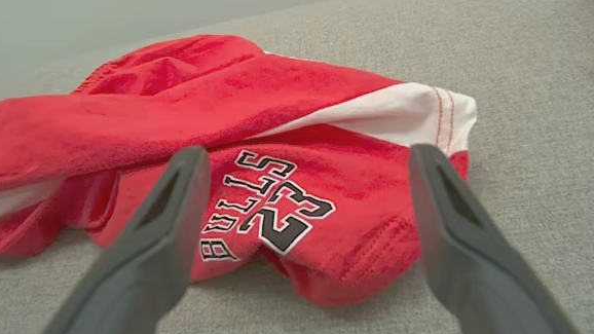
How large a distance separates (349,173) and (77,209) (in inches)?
5.93

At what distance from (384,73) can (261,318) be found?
0.183 m

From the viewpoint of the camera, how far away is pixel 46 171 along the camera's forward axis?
25.0 centimetres

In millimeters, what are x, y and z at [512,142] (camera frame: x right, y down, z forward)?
(110, -13, 261)

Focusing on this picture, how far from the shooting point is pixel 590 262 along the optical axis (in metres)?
0.207

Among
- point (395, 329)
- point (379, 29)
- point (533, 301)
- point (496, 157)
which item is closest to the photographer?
point (533, 301)

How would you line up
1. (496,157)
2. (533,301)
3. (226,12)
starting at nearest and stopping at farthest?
(533,301) < (496,157) < (226,12)

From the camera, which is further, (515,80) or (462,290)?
(515,80)

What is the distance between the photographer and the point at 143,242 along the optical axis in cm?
8.1

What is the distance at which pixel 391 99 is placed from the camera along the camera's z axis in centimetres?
22.8

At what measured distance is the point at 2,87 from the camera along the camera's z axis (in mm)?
520

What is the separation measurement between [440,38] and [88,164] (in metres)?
0.248

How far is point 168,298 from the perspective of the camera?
8.5cm

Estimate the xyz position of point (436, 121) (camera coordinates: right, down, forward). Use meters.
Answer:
(0.064, -0.021, 0.232)

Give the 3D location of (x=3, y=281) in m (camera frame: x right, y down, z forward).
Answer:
(-0.164, 0.064, 0.284)

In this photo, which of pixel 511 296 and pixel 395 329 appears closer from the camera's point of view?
pixel 511 296

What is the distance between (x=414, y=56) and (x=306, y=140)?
144 millimetres

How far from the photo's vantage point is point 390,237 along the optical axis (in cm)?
20.1

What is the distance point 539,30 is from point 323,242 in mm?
238

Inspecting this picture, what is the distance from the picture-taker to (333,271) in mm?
192

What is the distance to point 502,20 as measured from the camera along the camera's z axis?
1.168ft

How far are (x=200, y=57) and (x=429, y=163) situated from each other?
0.913ft
